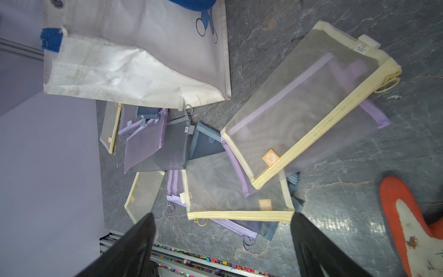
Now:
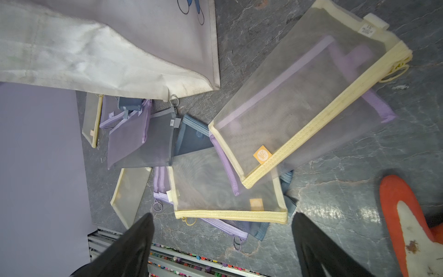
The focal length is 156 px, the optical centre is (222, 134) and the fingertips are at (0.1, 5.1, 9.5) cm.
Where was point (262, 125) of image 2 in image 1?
[270, 131]
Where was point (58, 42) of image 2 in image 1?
[104, 63]
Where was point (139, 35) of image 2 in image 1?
[166, 55]
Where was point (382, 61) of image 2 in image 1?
[376, 75]
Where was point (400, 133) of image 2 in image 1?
[397, 138]
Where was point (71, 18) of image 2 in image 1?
[120, 46]
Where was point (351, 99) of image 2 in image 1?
[350, 107]
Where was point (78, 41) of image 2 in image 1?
[118, 62]
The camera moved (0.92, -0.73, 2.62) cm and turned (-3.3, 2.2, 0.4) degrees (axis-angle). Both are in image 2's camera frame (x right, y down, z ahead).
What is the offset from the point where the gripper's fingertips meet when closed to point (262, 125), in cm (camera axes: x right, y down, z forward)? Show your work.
In image 1: (270, 131)
Lens distortion: small
Without the rotation = (270, 131) rotated by (3.3, -2.2, -0.4) degrees = (264, 122)
Parallax in y = 122 − 125 = -3 px, too small to triangulate
Depth ≈ 23.0 cm
Right of the camera = (x − centre x) × depth / focal length = (262 − 222) × 23.0 / 156 = 5.9 cm
Down from the camera = (y − centre y) × depth / focal length = (125 − 134) × 23.0 / 156 = -1.3 cm
Offset = (right, down, depth) − fingertips = (5.9, -1.3, 23.0) − (0.1, 5.1, 9.5) = (5.8, -6.4, 13.5) cm
Would the fingertips close on that exact spot? no
